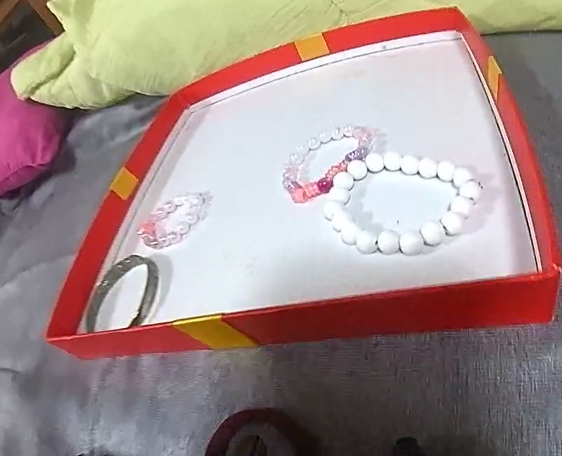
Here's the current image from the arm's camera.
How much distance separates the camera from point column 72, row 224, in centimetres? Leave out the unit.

38.9

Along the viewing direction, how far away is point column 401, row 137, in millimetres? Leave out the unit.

210

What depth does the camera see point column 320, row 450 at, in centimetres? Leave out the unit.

12.1

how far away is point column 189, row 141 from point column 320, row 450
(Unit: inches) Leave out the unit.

11.1

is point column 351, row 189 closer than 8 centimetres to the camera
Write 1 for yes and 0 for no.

0

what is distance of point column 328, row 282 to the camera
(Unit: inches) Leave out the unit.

6.6

